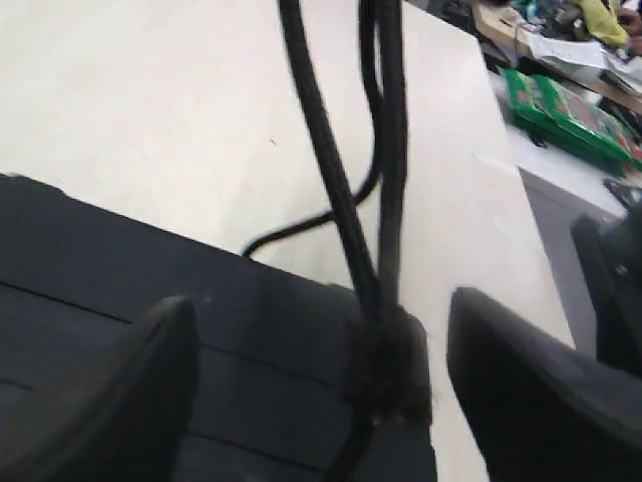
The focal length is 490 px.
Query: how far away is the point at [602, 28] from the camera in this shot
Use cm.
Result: around 124.0 cm
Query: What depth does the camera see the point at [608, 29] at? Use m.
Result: around 1.237 m
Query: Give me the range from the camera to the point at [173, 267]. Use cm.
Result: around 24.8 cm
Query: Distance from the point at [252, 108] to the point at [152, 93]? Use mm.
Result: around 92 mm
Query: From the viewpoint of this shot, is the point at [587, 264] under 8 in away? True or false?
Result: false
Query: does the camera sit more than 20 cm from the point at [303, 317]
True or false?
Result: true
